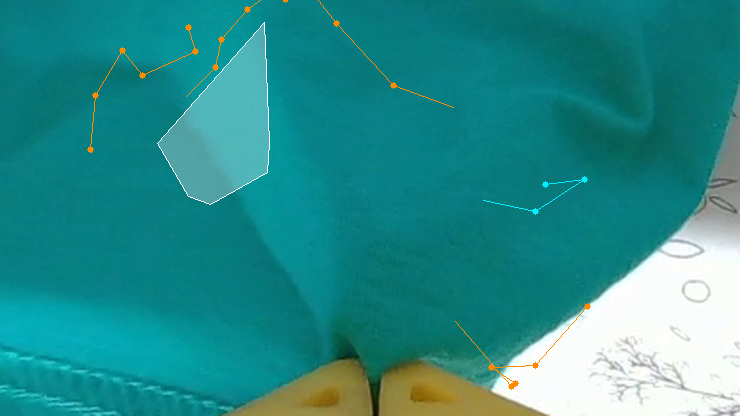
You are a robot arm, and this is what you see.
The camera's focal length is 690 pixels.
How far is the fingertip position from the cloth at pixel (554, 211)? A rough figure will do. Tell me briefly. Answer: Distance is 8 cm.
